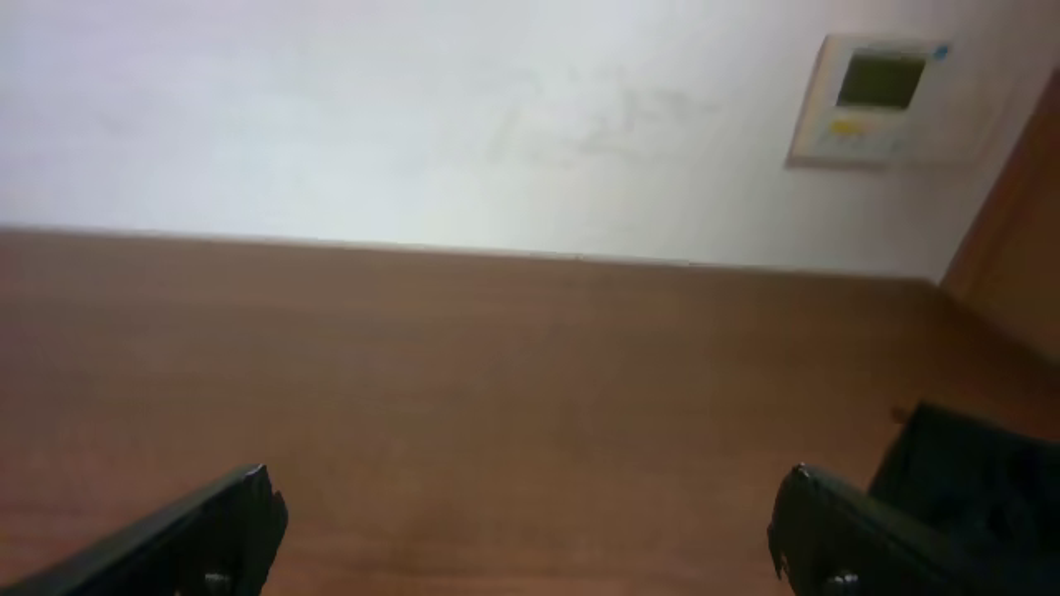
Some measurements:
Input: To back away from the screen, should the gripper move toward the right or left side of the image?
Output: Left
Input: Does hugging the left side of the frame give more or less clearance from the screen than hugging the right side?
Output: More
